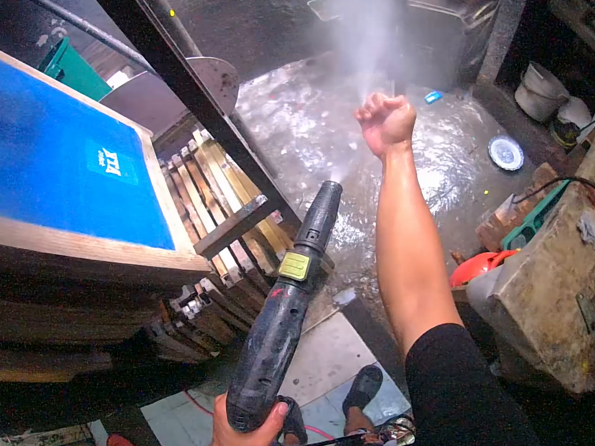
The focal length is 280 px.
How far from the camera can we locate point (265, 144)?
173.2 cm

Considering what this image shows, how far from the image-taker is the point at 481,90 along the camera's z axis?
124.2cm

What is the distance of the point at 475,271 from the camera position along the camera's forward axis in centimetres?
88.0

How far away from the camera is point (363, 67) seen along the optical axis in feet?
5.275

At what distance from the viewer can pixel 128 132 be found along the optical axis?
0.592 m

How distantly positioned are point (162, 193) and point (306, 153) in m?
1.163

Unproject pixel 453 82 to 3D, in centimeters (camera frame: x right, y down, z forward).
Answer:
(91.0, -84.7, 134.3)

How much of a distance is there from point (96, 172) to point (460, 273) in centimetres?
120.3

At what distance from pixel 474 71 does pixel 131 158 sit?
166.5 cm

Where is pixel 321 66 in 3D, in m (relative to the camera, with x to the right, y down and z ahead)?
(0.154, -1.108, 1.788)

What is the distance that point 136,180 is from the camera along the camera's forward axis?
503 millimetres

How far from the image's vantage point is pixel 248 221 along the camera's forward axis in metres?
0.564

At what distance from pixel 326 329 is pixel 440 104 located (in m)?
1.428

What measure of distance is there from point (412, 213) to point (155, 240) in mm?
407

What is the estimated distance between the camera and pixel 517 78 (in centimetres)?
100.1

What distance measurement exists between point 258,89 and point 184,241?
178.6 cm

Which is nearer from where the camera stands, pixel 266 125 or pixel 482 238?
pixel 482 238

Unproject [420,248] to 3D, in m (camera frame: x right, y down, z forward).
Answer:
(0.142, 0.030, 0.305)

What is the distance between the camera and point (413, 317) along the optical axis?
268mm
